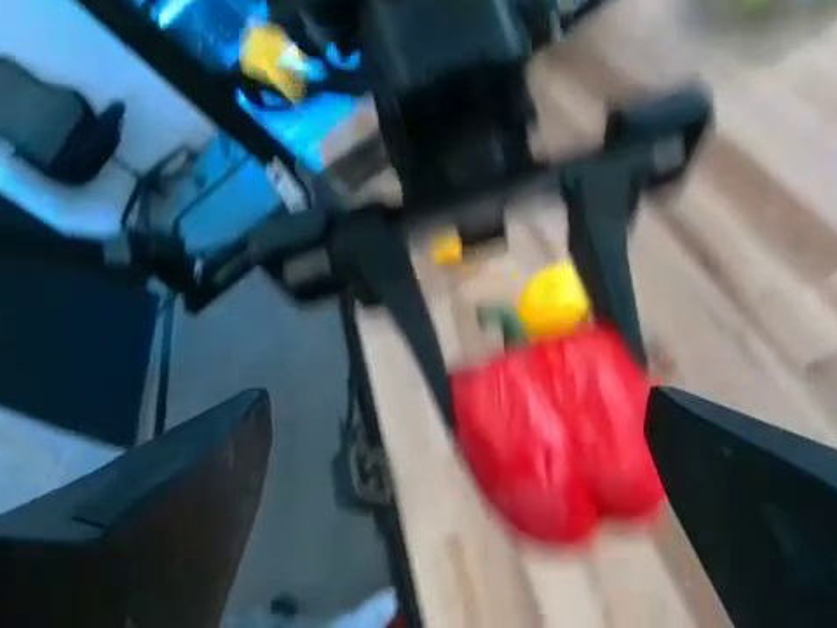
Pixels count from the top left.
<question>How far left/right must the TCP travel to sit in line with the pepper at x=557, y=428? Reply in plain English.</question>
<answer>Close to 3.4 centimeters right.</answer>
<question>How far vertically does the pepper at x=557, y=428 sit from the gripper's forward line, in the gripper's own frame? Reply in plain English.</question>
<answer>4.0 centimeters down relative to the gripper axis.</answer>
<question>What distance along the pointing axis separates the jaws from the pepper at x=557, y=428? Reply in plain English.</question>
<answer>About 6.0 centimeters.</answer>
